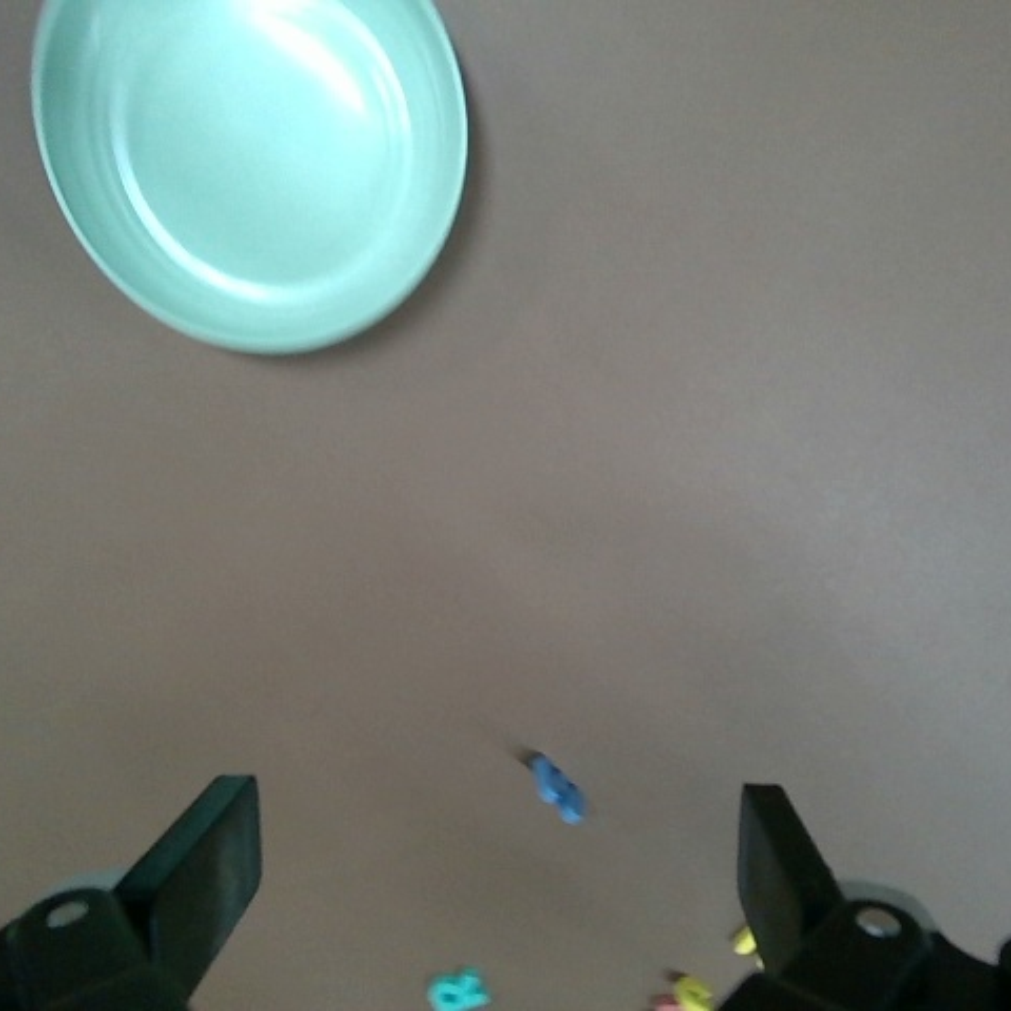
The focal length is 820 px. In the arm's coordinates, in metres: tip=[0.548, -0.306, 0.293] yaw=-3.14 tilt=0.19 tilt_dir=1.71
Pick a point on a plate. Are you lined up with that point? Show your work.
Plate: pixel (253, 156)
Going straight down, the gripper lands at: (518, 481)
Offset right in the picture: about -0.125 m
Offset up in the picture: about 0.167 m
Picture right, in the arm's axes = (cos(yaw), sin(yaw)) = (cos(-3.14), sin(-3.14)) = (-1.000, -0.002)
Picture up, in the arm's axes = (-sin(yaw), cos(yaw)) = (0.002, -1.000)
Move = offset right * picture right + offset up * picture up = -0.125 * (-1.000, -0.002) + 0.167 * (0.002, -1.000) = (0.125, -0.167) m
Goal = tip + move = (0.548, -0.306) + (0.125, -0.167) = (0.673, -0.473) m
Distance to move = sqrt(0.125^2 + (-0.167)^2) = 0.209 m
Lined up (within 0.02 m)? 0.209 >= 0.02, so no
